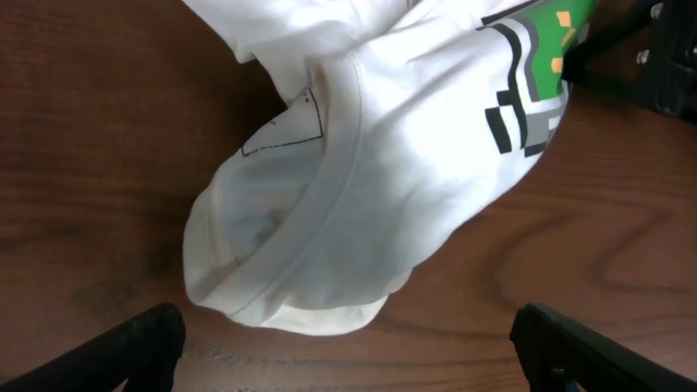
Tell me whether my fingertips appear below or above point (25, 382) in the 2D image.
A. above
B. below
A

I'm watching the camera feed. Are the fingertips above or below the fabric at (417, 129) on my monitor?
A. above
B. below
B

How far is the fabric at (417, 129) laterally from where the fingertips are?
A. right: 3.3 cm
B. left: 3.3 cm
A

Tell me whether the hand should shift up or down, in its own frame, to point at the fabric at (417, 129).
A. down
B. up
B

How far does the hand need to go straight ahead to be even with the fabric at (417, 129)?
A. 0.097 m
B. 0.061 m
A

